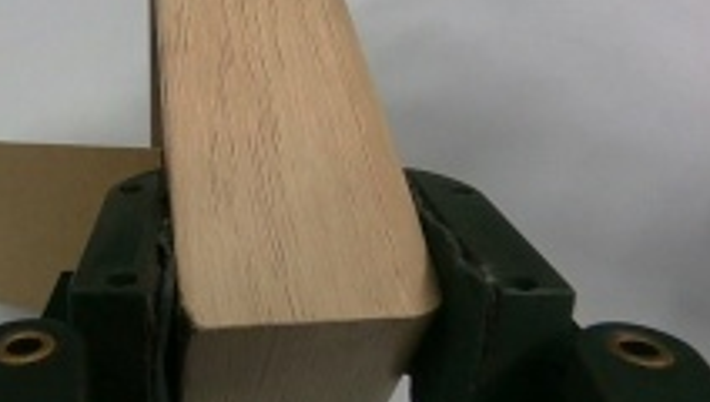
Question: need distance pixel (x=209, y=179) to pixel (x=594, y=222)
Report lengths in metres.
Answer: ~0.220 metres.

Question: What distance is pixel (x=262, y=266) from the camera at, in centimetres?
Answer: ~6.8 centimetres.

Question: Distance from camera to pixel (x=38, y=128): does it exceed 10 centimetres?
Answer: Yep.

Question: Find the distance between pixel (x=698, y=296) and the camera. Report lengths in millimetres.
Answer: ~260 millimetres.

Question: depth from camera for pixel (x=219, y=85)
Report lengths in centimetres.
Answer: ~8.3 centimetres.

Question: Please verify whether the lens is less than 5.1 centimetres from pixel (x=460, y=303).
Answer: Nope.

